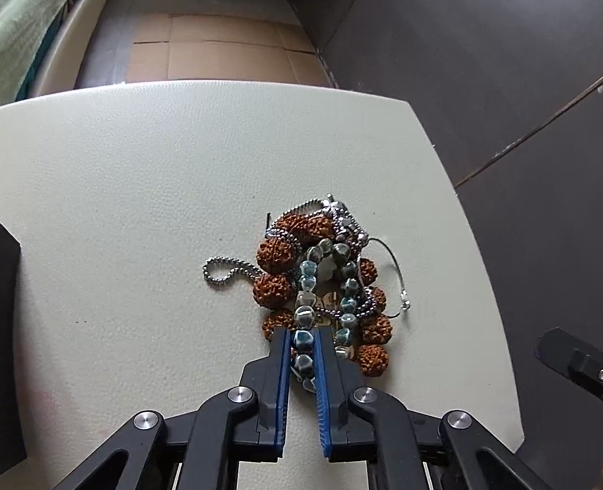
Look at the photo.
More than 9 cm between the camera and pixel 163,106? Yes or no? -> Yes.
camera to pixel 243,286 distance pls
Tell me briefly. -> 15.7 cm.
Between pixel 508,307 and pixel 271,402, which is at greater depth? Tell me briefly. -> Pixel 508,307, by depth.
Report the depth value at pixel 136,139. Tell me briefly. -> Estimated at 16.2 cm.
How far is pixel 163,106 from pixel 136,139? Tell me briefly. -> Around 3.4 cm.
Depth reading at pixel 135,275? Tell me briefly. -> Maybe 13.7 cm.
